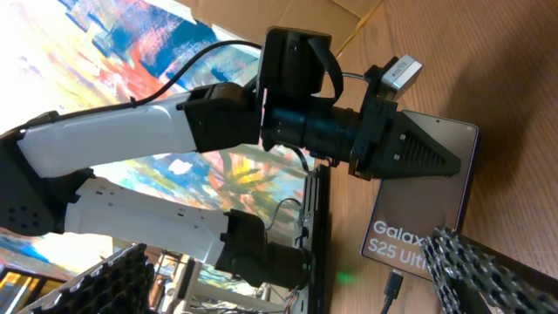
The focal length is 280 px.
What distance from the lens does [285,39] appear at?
26.9 centimetres

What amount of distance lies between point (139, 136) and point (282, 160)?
3.105 feet

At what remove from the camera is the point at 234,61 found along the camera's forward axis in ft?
2.922

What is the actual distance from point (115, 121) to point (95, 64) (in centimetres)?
89.9

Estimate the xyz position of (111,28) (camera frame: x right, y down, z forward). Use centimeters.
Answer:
(-52.3, -40.3, 88.7)

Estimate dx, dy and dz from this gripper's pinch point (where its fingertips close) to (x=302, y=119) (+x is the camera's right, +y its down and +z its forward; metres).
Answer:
(0.028, -0.072, 0.198)

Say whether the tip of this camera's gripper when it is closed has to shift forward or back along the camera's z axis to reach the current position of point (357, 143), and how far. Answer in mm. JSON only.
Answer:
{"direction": "forward", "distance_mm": 170}

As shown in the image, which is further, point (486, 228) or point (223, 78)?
point (223, 78)

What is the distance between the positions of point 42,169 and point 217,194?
1.241 metres

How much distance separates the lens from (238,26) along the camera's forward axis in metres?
0.738

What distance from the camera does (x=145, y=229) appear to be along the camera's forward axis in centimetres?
35.5

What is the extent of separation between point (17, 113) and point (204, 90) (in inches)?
55.35

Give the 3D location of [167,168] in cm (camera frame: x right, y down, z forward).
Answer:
(-54.3, 6.6, 141.5)

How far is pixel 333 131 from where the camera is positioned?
11.17 inches

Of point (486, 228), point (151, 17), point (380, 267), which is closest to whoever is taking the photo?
point (486, 228)

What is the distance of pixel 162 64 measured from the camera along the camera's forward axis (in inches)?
37.33

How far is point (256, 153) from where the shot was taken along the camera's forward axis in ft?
4.002

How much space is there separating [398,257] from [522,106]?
6.96 inches

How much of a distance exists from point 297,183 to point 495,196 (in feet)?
3.587

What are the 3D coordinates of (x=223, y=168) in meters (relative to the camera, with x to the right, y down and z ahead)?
(-0.248, 0.062, 1.335)

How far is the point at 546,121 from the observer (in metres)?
0.232

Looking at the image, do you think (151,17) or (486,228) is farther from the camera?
(151,17)

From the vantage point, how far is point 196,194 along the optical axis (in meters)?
1.558

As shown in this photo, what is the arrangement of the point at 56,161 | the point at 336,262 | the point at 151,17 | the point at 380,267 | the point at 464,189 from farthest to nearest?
the point at 151,17, the point at 336,262, the point at 380,267, the point at 56,161, the point at 464,189

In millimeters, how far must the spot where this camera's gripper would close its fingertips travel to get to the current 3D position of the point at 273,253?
340

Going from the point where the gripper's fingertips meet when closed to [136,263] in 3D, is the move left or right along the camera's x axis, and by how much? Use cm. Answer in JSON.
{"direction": "left", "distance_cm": 4.6}

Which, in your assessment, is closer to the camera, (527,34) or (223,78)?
(527,34)
